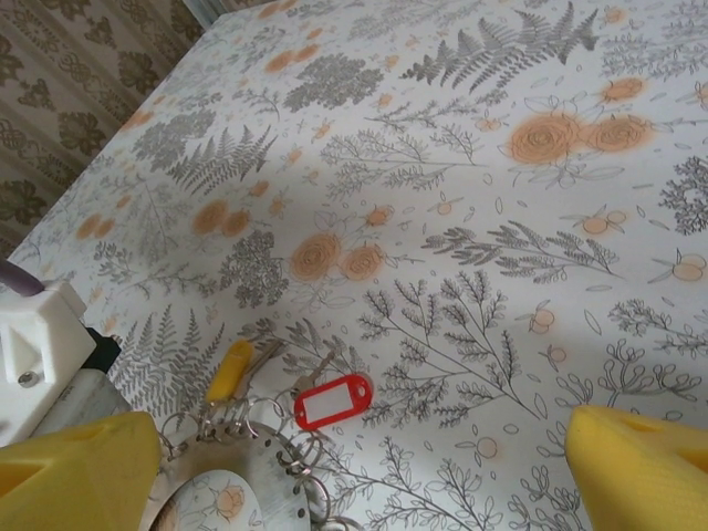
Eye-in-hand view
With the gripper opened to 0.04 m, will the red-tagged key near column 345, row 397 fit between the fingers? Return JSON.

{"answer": true}

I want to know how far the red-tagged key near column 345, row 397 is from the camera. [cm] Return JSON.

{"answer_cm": 24.1}

